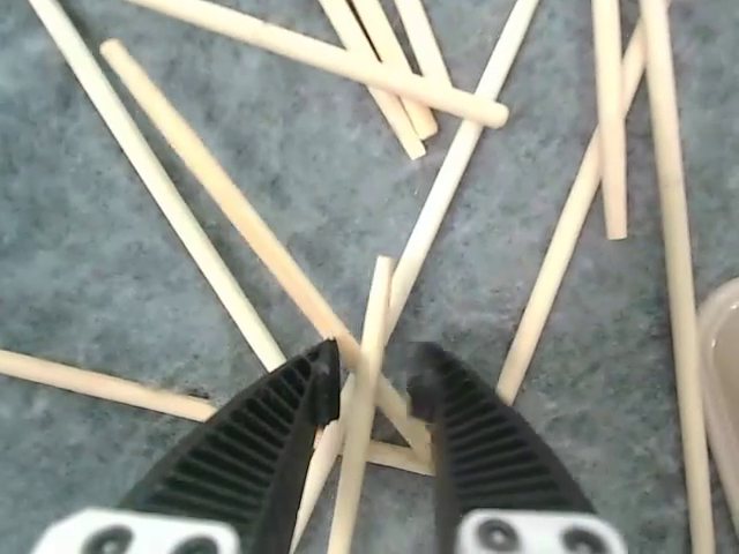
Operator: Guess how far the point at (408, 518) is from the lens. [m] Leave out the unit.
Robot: 0.141
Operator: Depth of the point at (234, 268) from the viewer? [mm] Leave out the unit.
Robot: 136
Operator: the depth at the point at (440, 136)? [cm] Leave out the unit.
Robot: 13.6
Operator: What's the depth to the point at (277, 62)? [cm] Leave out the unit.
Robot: 13.4
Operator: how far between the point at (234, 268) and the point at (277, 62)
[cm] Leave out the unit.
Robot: 5.4
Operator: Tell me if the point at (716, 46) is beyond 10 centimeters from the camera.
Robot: yes
